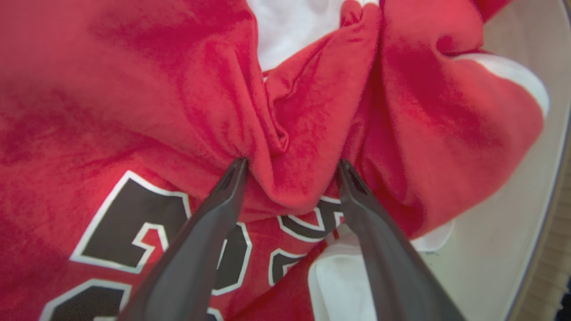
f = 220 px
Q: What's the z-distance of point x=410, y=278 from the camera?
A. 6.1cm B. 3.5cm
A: A.
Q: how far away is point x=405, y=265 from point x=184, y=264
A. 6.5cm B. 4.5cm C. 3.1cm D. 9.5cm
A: A.
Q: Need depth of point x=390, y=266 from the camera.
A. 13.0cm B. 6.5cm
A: B.
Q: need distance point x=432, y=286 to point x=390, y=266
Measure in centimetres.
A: 1.2cm.
